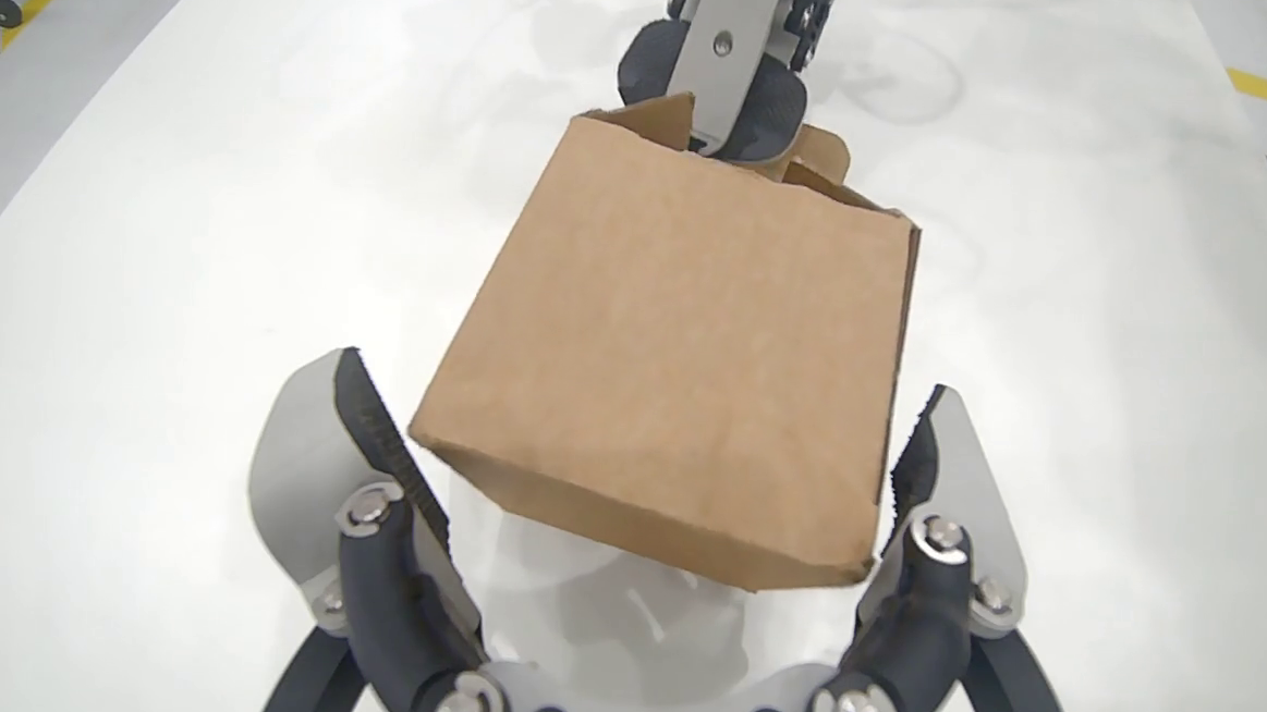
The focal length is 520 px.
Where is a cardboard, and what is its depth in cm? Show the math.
Position in the image: (670, 368)
Edges: (494, 263), (892, 397)
Size in pixels = √((892 - 494)² + (397 - 263)²) = 420 px
True size ≈ 8.0 cm
Distance = focal length × true size / size in pixels = 520 × 8.0 / 420 = 9.9 cm
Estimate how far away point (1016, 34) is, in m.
0.29
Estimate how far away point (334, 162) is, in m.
0.21
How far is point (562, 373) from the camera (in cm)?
9.0
